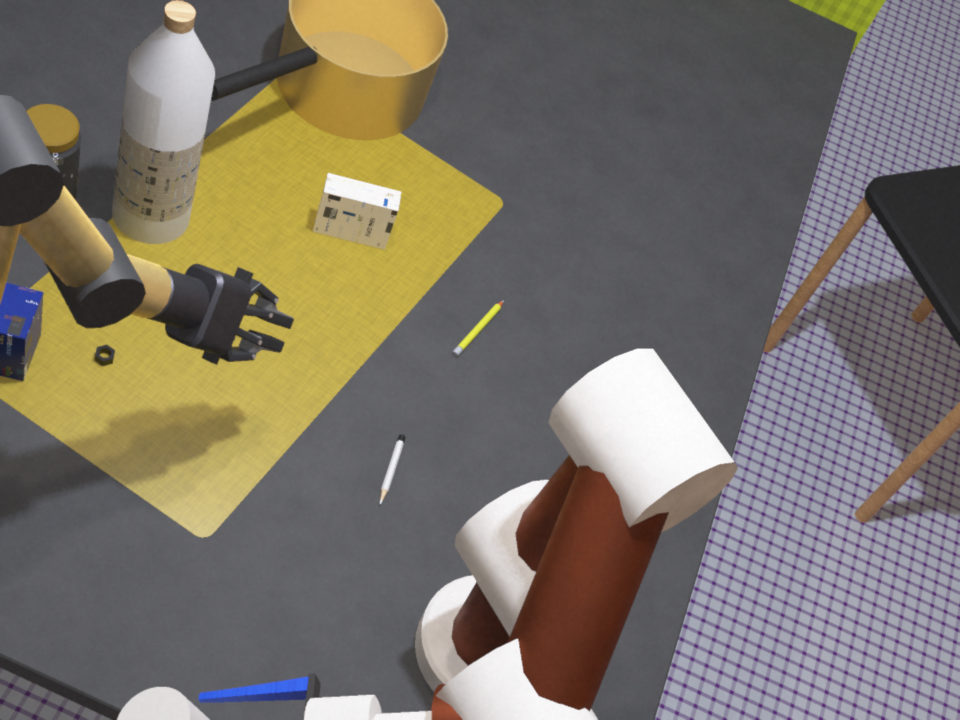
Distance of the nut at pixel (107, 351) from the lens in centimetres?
157

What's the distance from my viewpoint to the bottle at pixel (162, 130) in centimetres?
153

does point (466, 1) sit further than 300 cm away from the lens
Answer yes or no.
No.

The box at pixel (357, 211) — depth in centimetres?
171

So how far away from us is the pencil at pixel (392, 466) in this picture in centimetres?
158

